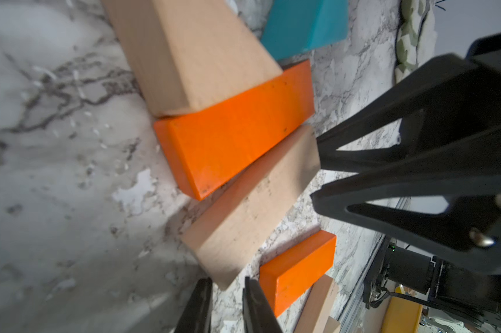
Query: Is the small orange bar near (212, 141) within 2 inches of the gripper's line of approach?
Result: no
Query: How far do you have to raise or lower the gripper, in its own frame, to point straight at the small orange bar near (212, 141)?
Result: up: 2.6 inches
